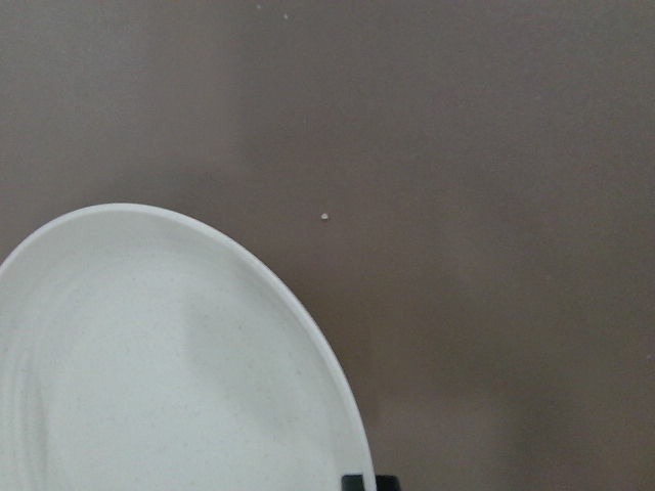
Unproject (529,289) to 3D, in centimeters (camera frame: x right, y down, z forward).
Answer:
(7.2, 1.6, 16.9)

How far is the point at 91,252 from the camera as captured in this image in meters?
0.196

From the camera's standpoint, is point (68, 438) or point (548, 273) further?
point (68, 438)

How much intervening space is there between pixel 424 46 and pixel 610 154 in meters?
0.076

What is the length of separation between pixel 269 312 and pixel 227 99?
3.80 inches

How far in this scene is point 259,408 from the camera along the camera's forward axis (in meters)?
0.183

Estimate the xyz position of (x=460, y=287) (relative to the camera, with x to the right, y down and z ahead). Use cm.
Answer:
(4.9, 1.6, 17.7)

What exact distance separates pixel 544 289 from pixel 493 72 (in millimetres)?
80

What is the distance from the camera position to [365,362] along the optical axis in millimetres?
192

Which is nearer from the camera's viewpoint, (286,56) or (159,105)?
(286,56)

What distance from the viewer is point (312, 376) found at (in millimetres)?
180

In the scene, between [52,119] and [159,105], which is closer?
[159,105]

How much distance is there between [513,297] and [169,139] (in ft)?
0.541

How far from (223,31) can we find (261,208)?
8.0 centimetres

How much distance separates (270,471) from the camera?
0.180m

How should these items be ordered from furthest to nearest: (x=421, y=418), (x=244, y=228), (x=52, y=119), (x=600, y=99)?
(x=52, y=119) > (x=244, y=228) > (x=421, y=418) > (x=600, y=99)

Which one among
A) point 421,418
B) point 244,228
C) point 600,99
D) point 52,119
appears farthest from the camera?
point 52,119

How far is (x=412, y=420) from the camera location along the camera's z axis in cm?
18.6

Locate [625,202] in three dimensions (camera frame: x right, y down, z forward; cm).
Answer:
(9.9, -1.4, 15.7)

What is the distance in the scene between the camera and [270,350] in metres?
0.183

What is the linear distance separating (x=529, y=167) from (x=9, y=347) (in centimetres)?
23.1

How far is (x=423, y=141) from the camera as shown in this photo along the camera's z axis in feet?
0.589

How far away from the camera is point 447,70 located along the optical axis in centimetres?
17.5
